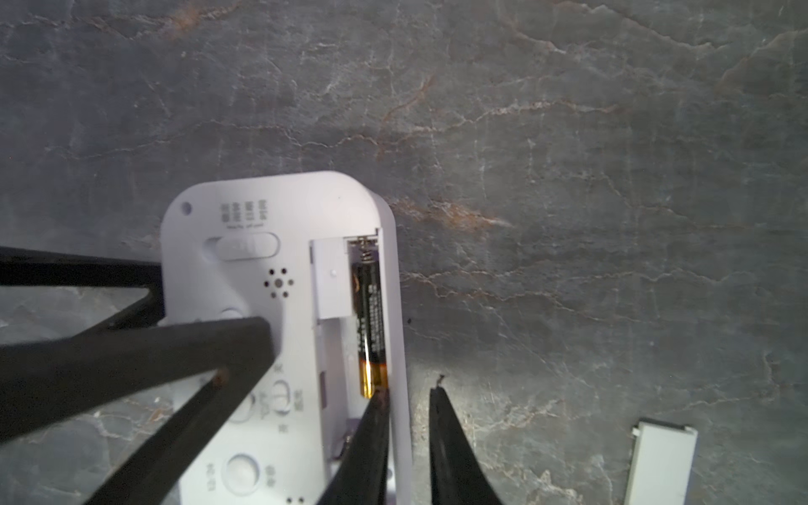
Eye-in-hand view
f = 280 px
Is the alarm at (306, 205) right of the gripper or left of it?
Left.

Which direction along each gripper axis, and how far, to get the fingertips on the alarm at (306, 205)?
3.2 centimeters to the left; 5.9 centimeters up; 2.1 centimeters forward.

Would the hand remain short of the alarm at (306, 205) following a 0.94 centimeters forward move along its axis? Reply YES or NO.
YES.

